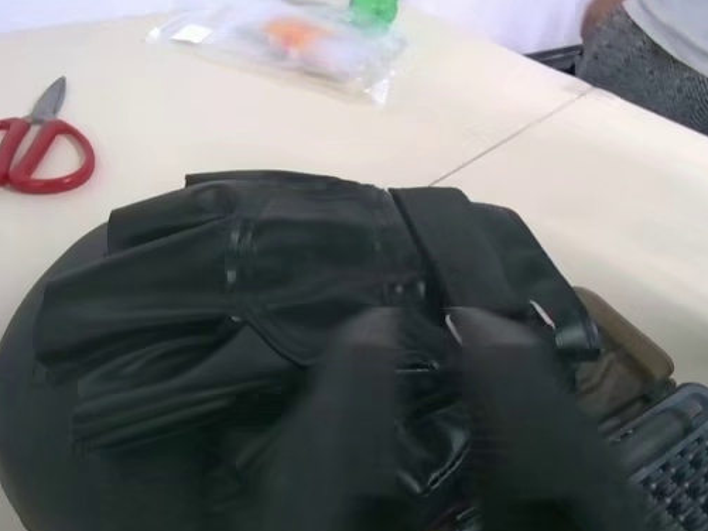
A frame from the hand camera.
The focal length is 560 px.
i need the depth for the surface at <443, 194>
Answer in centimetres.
Roughly 25.5 centimetres.
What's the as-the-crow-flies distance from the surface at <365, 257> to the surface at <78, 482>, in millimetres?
Roughly 119 millimetres.
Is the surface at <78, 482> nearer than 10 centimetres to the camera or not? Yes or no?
No.
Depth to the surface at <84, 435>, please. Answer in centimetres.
Roughly 16.6 centimetres.
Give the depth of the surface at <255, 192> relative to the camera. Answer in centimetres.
Roughly 23.2 centimetres.
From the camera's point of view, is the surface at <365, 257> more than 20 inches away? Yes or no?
No.
